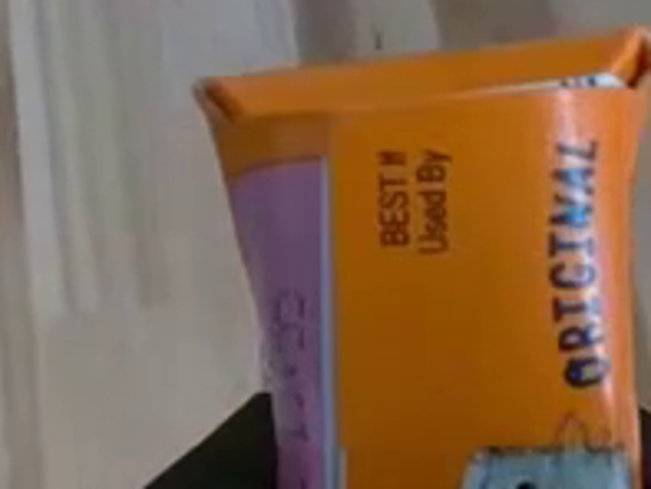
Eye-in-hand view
Measured in 3D, the distance from pixel x=87, y=67 to the narrow orange side panel at x=470, y=447 is 28.0 cm.
Relative to the camera, the narrow orange side panel at x=470, y=447 sits at a depth of 7.9 cm.
From the viewpoint of this photo, pixel x=18, y=24 is 34.1 cm away.
